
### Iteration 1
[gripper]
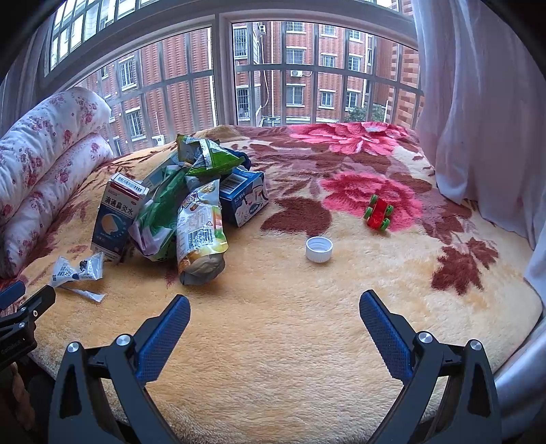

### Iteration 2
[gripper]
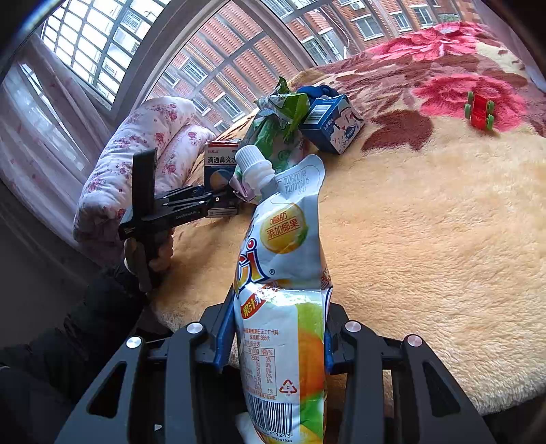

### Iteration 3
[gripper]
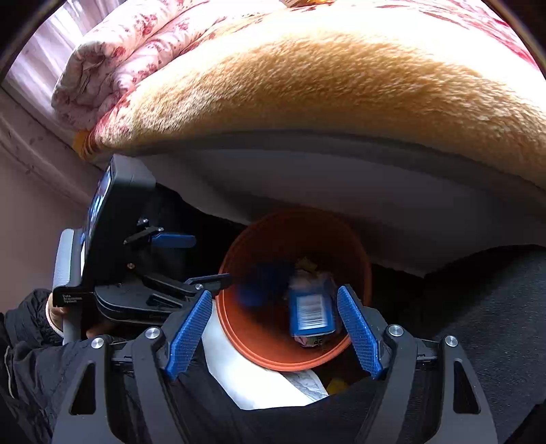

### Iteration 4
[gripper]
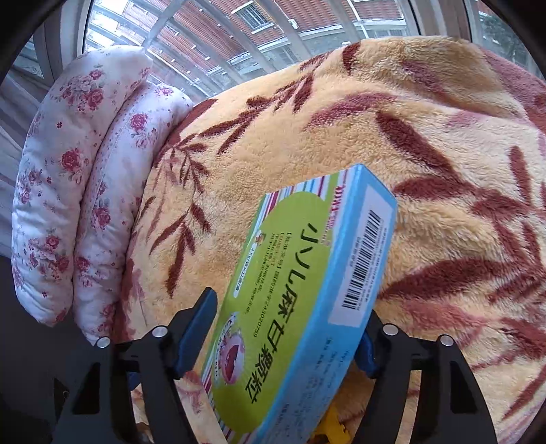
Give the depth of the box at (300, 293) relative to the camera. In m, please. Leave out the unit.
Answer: 0.074
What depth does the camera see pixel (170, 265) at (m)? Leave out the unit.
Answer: 0.212
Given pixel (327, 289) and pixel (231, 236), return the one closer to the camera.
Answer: pixel (327, 289)
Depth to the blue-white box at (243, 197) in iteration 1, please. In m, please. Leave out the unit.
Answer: 0.275
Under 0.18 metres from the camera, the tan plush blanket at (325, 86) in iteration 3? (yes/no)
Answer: Yes
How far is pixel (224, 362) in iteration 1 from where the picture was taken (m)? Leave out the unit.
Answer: 0.137
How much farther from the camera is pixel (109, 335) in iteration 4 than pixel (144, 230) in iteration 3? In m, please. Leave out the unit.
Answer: 0.101
